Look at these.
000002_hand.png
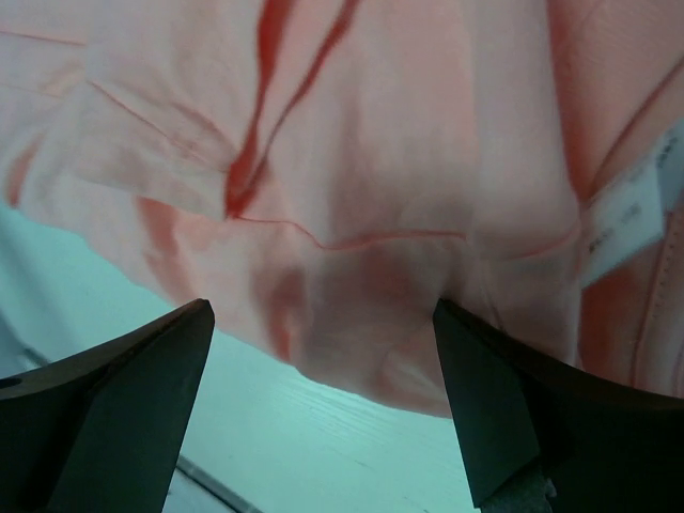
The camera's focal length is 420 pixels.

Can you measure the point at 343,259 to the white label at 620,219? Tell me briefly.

Close to 8.5 centimeters.

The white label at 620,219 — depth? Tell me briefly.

Close to 10.0 centimeters.

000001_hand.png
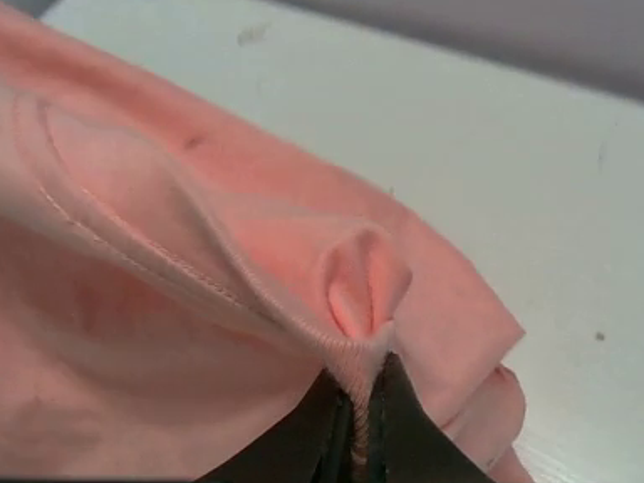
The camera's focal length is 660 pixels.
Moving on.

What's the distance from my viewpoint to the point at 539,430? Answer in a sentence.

It's about 41.1 centimeters away.

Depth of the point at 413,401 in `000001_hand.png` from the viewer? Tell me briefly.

Roughly 11.0 centimeters.

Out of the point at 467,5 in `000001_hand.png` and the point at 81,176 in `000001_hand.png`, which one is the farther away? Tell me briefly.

Probably the point at 467,5 in `000001_hand.png`.

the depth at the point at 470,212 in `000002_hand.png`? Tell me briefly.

Depth: 12.2 centimeters.

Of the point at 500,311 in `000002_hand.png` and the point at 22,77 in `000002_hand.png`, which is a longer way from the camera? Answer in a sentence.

That would be the point at 22,77 in `000002_hand.png`.

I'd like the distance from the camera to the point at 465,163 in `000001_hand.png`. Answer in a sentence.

I'd estimate 54.9 centimeters.

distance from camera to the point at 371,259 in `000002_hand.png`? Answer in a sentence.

That's 14.8 centimeters.

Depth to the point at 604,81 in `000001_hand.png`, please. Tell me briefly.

Roughly 57.0 centimeters.

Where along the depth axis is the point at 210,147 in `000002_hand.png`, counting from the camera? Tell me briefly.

16.4 centimeters from the camera.

